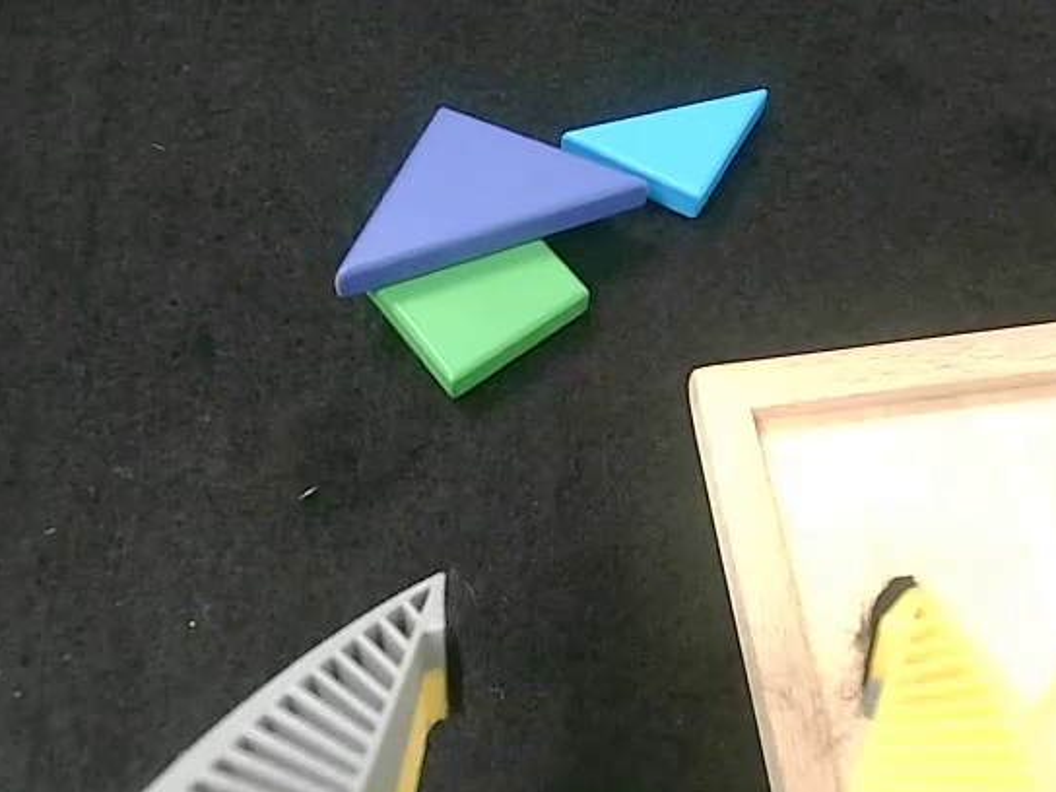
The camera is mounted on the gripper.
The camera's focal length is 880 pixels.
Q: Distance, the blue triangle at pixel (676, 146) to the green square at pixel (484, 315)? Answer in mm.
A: It comes to 57 mm.
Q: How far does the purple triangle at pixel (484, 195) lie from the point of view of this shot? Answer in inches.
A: Looks like 6.9 in.
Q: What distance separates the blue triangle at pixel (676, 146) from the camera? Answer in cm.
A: Close to 18.8 cm.
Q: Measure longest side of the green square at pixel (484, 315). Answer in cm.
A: Looks like 3.5 cm.
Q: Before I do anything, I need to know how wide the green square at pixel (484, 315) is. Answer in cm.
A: That'd be about 2.3 cm.
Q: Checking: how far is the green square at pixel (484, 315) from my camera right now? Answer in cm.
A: 17.6 cm from the camera.
